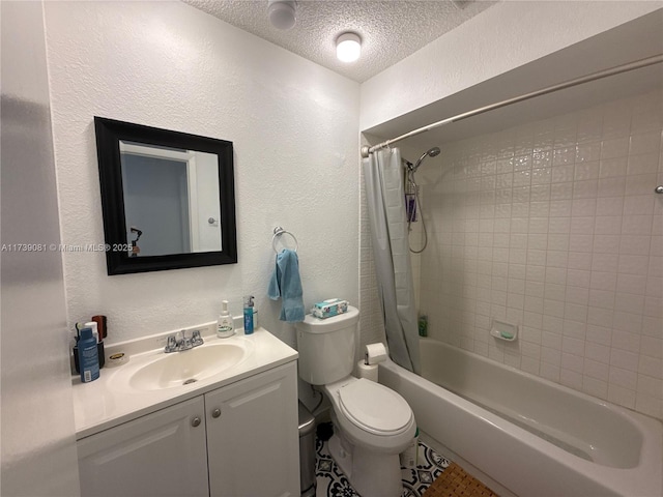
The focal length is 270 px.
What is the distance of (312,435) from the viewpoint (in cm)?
140

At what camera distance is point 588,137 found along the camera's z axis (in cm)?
157

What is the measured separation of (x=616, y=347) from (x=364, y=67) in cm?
216

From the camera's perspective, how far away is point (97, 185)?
1.08 meters

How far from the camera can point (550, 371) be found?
1.75 meters

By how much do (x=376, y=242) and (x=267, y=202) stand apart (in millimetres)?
764

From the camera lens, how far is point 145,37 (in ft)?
3.76

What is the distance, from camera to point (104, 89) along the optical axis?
1072 millimetres

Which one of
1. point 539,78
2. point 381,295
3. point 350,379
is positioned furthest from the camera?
point 381,295

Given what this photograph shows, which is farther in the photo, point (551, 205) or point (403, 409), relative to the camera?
point (551, 205)

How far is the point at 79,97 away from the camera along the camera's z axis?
1.03 metres

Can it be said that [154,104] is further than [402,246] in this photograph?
No

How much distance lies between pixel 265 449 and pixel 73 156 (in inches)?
54.2

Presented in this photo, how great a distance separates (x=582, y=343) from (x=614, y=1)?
166 centimetres

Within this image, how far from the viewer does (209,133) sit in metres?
1.32

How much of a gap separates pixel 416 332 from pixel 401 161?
3.83ft

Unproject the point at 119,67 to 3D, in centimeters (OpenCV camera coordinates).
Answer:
(-85, -73, 110)

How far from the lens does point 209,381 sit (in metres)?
0.98

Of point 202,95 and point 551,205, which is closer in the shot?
point 202,95

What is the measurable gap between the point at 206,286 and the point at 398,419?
1117mm

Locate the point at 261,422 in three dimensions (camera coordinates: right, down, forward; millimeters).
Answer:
(-283, 707, 1104)

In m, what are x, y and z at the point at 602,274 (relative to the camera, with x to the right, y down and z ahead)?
(1.54, 0.15, 1.54)

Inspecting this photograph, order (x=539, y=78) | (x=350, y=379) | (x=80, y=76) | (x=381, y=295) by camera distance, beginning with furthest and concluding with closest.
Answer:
(x=381, y=295) → (x=350, y=379) → (x=539, y=78) → (x=80, y=76)
